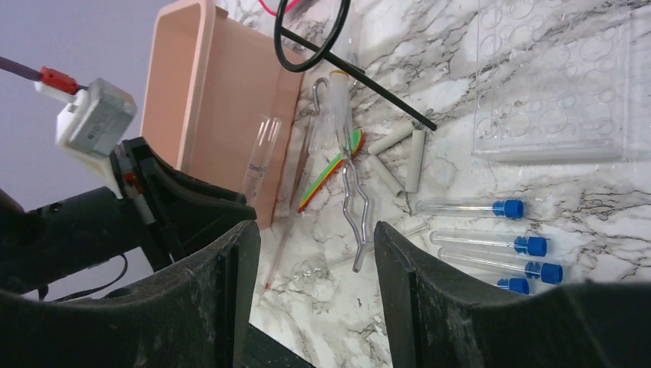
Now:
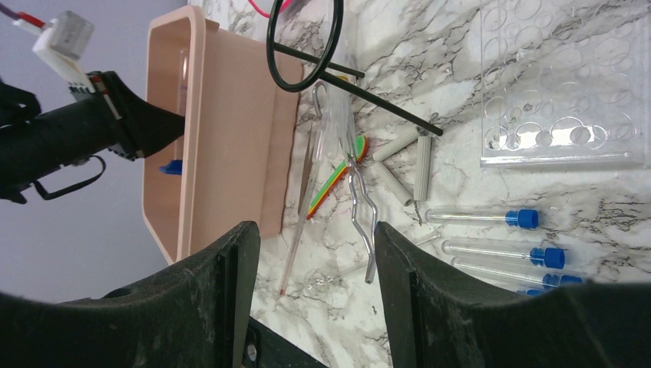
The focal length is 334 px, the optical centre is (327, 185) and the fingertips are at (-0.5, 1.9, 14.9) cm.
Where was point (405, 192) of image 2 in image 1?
[397, 184]
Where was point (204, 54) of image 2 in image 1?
[211, 39]
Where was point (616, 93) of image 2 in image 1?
[599, 92]
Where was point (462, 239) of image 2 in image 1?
[450, 230]
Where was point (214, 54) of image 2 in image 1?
[221, 42]
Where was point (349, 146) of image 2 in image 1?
[345, 140]
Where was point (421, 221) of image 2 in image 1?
[411, 213]
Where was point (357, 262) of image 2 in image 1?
[345, 255]
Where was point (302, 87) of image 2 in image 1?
[305, 67]
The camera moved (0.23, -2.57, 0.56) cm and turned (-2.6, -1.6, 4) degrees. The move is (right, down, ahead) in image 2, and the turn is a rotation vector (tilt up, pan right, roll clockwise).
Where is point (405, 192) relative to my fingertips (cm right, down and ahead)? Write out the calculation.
In image 1: (397, 184)
Lens distortion: small
Without the rotation = (397, 184) rotated by (2.6, 1.6, -4) degrees = (406, 164)
Disparity in y = 164 - 192 = -28 px
Pixels from centre = 164 - 185 = -21 px
Depth = (focal length * move down - pixels from centre * move ahead) / disparity = (334 * (-2.57) - (-21) * 0.56) / (-28) = (-858.38 - (-11.76)) / (-28) = -846.62 / (-28) = 30.2 cm
Right of the camera = (x - centre x) * depth / focal length = (405 - 327) * 30.2 / 334 = 7.1 cm
Down from the camera = (y - centre y) * depth / focal length = (192 - 185) * 30.2 / 334 = 0.6 cm
Offset = (right, down, depth) - fingertips = (7.1, 0.6, 30.2) - (-0.5, 1.9, 14.9) = (7.6, -1.3, 15.3) cm
Between the fingers? no
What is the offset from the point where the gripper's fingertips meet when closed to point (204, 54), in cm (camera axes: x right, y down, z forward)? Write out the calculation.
In image 1: (211, 39)
Lens distortion: small
Without the rotation = (211, 39) rotated by (2.6, 1.6, -4) degrees = (209, 30)
Disparity in y = 30 - 54 = -24 px
Pixels from centre = 30 - 185 = -155 px
Depth = (focal length * move down - pixels from centre * move ahead) / disparity = (334 * (-2.57) - (-155) * 0.56) / (-24) = (-858.38 - (-86.8)) / (-24) = -771.58 / (-24) = 32.1 cm
Right of the camera ~ -11.9 cm
Down from the camera ~ -12.8 cm
Offset = (right, down, depth) - fingertips = (-11.9, -12.8, 32.1) - (-0.5, 1.9, 14.9) = (-11.4, -14.7, 17.2) cm
Between the fingers? no
